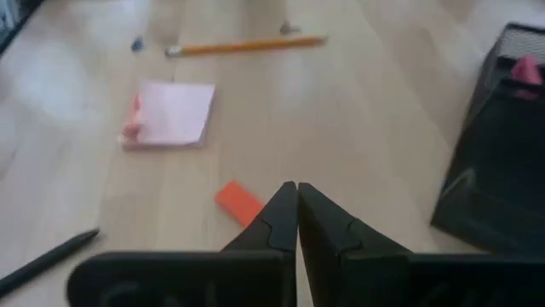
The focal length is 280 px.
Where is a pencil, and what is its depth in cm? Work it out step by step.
Pixel: (311, 41)
Edges: (165, 52), (326, 39)
Span in the image = sqrt((326 - 165)^2 + (52 - 39)^2) = 162 px
Real span ≈ 19.0 cm
Depth = focal length * real span / span in the image = 280 * 19.0 / 162 = 32.8 cm
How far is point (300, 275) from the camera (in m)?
0.17
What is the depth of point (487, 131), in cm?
21.2
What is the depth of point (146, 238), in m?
0.20
